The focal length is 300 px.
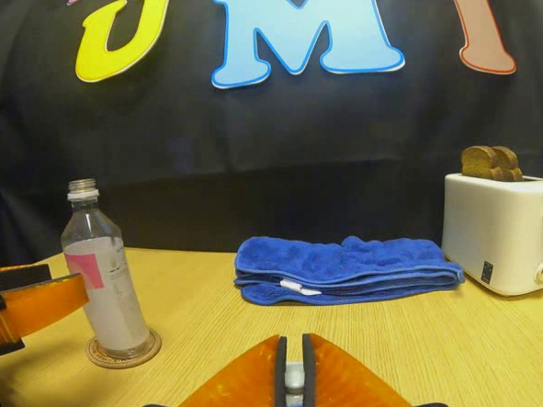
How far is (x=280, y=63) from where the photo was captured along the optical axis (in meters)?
0.52

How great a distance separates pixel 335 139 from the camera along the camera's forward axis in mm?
525

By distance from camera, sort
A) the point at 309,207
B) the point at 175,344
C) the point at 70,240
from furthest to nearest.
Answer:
the point at 309,207 → the point at 175,344 → the point at 70,240

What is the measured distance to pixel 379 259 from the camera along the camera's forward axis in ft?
1.37

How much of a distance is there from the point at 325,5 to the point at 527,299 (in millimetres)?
694

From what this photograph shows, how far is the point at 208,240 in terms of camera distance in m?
0.62

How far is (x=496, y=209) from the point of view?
0.946 feet

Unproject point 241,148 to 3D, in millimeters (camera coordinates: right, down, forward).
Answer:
(-60, -123, 568)

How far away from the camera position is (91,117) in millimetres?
620

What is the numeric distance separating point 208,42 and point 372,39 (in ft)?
1.14

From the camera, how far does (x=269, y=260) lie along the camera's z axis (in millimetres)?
460

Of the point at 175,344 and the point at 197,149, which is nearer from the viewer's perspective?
the point at 175,344

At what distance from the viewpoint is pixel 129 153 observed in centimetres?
62.1

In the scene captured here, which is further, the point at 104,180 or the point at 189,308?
the point at 104,180

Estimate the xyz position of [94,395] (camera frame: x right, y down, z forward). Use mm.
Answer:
(-163, 190, 170)

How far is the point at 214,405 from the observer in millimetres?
74

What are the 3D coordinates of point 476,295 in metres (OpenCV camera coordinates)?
(0.272, 0.138, 0.304)

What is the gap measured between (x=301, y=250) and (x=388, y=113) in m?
0.33

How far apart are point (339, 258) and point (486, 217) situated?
0.23 m

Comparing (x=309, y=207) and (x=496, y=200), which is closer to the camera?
(x=496, y=200)

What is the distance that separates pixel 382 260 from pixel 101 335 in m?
0.39

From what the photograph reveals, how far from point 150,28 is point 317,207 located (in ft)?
2.03

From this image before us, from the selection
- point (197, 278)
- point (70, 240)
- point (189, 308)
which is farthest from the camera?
point (197, 278)
